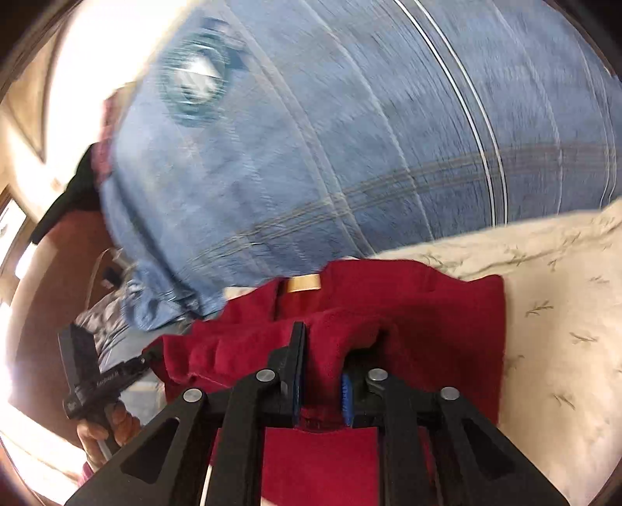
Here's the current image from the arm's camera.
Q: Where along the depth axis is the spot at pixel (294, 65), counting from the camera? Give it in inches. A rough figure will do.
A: 7in
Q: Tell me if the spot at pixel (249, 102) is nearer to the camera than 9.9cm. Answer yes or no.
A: no
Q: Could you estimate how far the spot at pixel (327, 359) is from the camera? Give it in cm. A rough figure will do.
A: 9cm
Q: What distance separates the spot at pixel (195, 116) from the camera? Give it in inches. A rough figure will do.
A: 9in
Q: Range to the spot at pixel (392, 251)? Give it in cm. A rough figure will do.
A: 25cm
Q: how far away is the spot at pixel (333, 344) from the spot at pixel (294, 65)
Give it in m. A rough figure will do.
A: 0.23m
